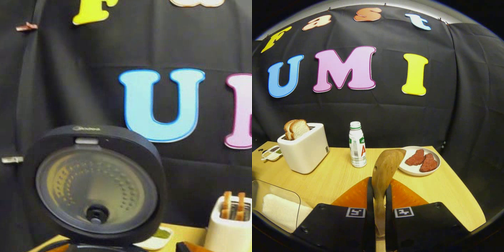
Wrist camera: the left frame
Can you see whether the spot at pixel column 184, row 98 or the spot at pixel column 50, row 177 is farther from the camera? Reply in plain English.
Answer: Between the spot at pixel column 184, row 98 and the spot at pixel column 50, row 177, the one lying at greater depth is the spot at pixel column 184, row 98.
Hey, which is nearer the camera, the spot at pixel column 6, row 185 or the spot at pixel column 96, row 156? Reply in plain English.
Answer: Of the spot at pixel column 6, row 185 and the spot at pixel column 96, row 156, the lower depth value goes to the spot at pixel column 96, row 156.
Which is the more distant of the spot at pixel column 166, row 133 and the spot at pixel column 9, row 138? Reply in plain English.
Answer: Comparing the spot at pixel column 166, row 133 with the spot at pixel column 9, row 138, the object at greater depth is the spot at pixel column 9, row 138.
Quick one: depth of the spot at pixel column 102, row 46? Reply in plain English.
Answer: The spot at pixel column 102, row 46 appears at a camera distance of 93.7 centimeters.
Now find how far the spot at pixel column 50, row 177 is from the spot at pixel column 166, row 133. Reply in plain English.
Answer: The 3D distance between the spot at pixel column 166, row 133 and the spot at pixel column 50, row 177 comes to 55.6 centimeters.
